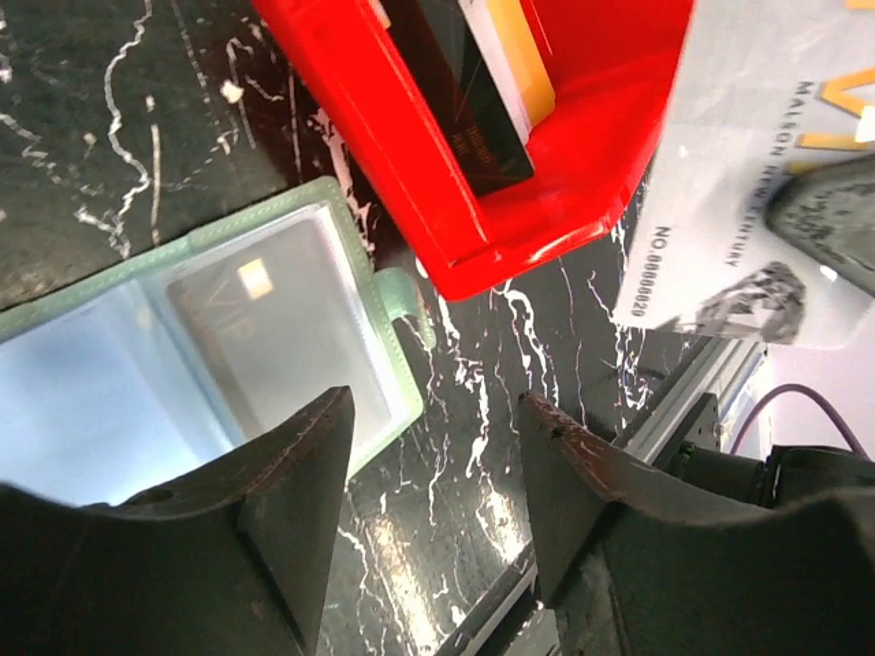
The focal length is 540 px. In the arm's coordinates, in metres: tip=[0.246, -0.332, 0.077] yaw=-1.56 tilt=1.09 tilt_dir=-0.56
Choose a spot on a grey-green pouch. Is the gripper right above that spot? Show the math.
Grey-green pouch: at (189, 347)
Where the gripper would land: (320, 383)
Gap right in the image ≈ -0.045 m
Gap up in the image ≈ 0.014 m
Image right, in the arm's axes = (cos(yaw), sin(yaw)) = (cos(-1.56), sin(-1.56)) = (0.011, -1.000)
Image up, in the arm's axes = (-sin(yaw), cos(yaw)) = (1.000, 0.011)
Move = gap right × image right + gap up × image up = -0.045 × (0.011, -1.000) + 0.014 × (1.000, 0.011) = (0.014, 0.045) m
Goal = tip + move = (0.246, -0.332) + (0.014, 0.045) = (0.260, -0.287) m
Length of the move = √(0.014² + 0.045²) = 0.047 m
Lined up (within 0.02 m)? 0.047 ≥ 0.02, so no
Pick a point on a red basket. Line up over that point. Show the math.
Red basket: at (609, 53)
Where the gripper would land: (320, 383)
Gap right in the image ≈ 0.153 m
Gap up in the image ≈ 0.162 m
Image right, in the arm's axes = (cos(yaw), sin(yaw)) = (cos(-1.56), sin(-1.56)) = (0.011, -1.000)
Image up, in the arm's axes = (-sin(yaw), cos(yaw)) = (1.000, 0.011)
Move = gap right × image right + gap up × image up = 0.153 × (0.011, -1.000) + 0.162 × (1.000, 0.011) = (0.164, -0.151) m
Goal = tip + move = (0.246, -0.332) + (0.164, -0.151) = (0.410, -0.483) m
Length of the move = √(0.164² + (-0.151)²) = 0.223 m
Lined up to begin with (within 0.02 m)? 0.223 ≥ 0.02, so no
